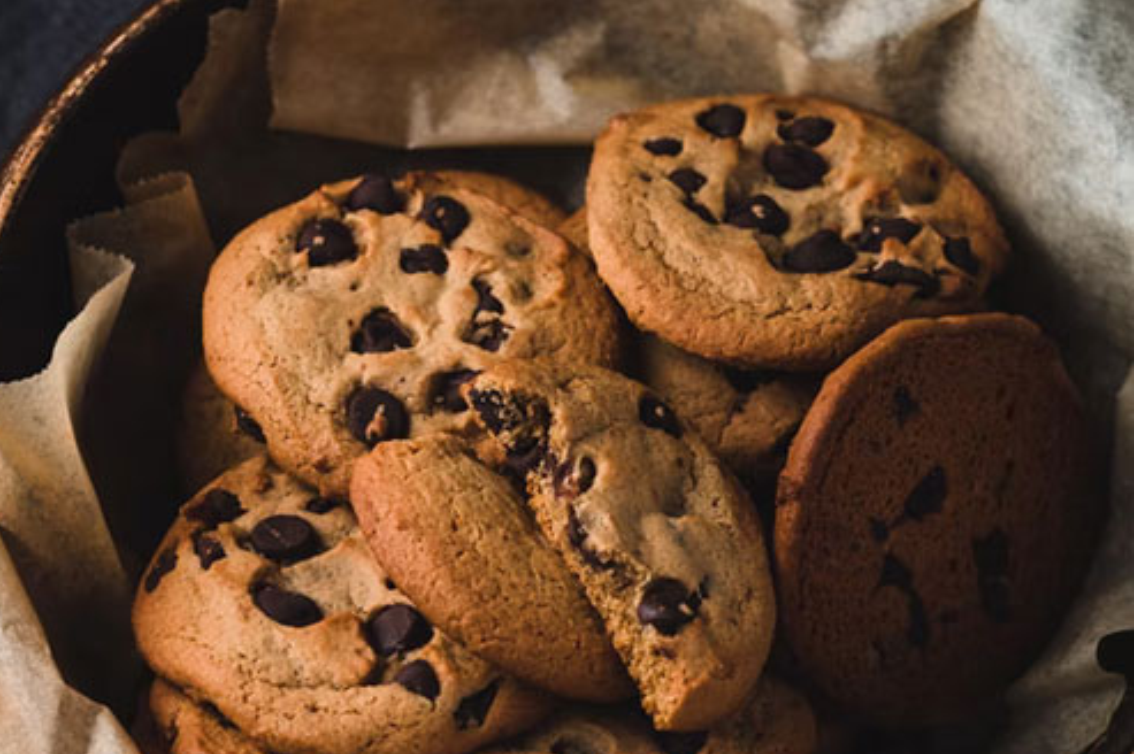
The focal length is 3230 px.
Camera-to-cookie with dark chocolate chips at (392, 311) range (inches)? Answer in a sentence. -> The estimated depth of the cookie with dark chocolate chips at (392, 311) from the camera is 20.4 in.
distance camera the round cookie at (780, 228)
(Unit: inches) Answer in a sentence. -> Seen from the camera, the round cookie at (780, 228) lies at a depth of 20.6 in.
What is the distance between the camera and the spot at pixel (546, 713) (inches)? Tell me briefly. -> The depth of the spot at pixel (546, 713) is 19.6 in.
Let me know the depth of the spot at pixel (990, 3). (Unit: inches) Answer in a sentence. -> The camera sees the spot at pixel (990, 3) at a depth of 21.0 in.
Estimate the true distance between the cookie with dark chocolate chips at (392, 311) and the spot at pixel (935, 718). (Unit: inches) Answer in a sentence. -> The segment joining the cookie with dark chocolate chips at (392, 311) and the spot at pixel (935, 718) has a length of 4.3 in.
